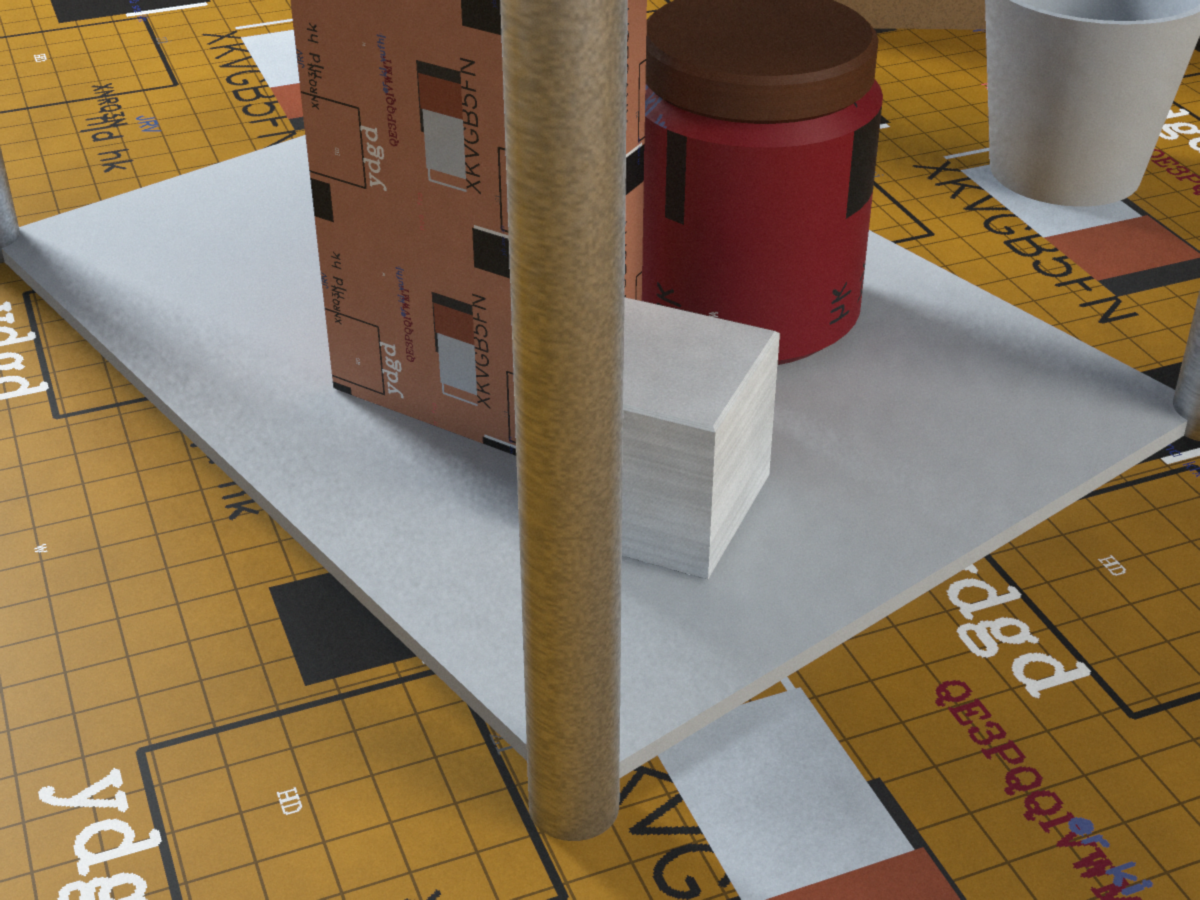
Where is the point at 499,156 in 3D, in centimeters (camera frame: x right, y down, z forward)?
(-2.7, -7.8, 45.4)

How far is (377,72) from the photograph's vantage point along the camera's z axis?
46.1cm

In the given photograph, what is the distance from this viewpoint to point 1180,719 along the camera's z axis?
43.2 cm

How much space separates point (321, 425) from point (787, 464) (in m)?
0.143

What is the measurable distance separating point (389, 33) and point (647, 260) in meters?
0.125

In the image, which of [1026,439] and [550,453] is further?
[1026,439]

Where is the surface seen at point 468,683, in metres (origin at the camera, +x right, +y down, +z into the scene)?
(-0.033, 0.059, 0.434)

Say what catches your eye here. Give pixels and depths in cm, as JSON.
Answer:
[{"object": "jar", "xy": [760, 164], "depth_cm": 50.2}]

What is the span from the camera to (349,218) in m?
0.496

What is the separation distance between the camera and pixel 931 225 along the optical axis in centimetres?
63.9

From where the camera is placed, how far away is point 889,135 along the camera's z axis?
27.54 inches

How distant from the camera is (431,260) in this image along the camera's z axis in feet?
1.599

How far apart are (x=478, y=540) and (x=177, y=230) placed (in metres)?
0.214

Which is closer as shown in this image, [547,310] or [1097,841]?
[547,310]

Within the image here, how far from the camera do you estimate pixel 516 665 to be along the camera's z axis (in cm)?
44.0

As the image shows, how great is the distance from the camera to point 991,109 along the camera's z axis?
0.655 m

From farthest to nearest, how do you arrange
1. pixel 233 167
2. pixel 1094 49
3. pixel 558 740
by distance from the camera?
pixel 233 167 → pixel 1094 49 → pixel 558 740

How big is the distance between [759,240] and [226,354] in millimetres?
177
